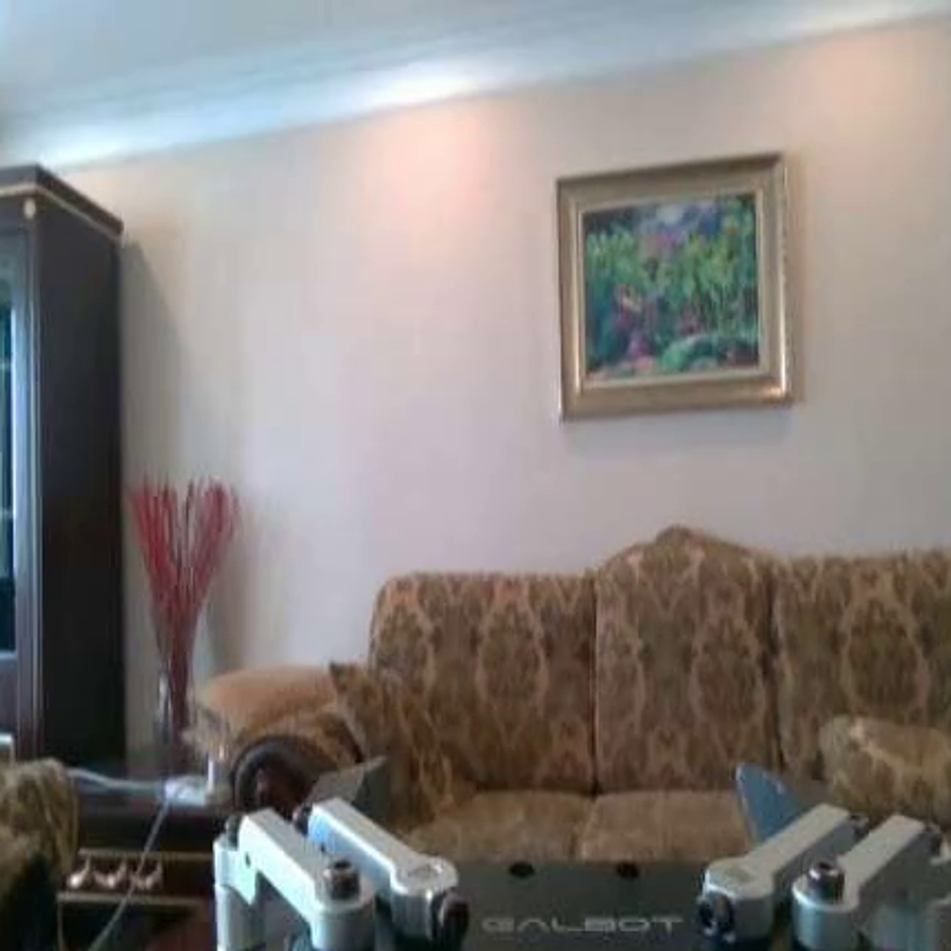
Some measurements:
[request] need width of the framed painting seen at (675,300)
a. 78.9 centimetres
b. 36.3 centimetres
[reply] a.
